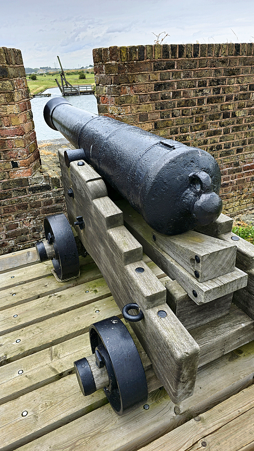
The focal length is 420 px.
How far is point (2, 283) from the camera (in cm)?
313.7
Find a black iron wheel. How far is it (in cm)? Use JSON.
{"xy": [120, 365], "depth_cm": 192.2}
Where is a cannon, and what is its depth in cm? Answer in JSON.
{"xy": [120, 242], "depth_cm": 219.6}
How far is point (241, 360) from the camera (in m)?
2.316
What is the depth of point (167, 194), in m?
1.898
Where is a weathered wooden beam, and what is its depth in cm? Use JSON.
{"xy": [131, 279], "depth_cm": 208.3}
